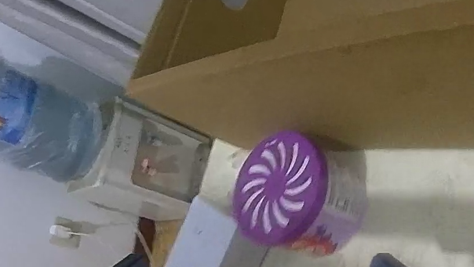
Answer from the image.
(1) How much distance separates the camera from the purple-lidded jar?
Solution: 0.222 m
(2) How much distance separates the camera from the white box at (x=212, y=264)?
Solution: 0.278 m
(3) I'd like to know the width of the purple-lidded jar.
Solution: 0.077 m
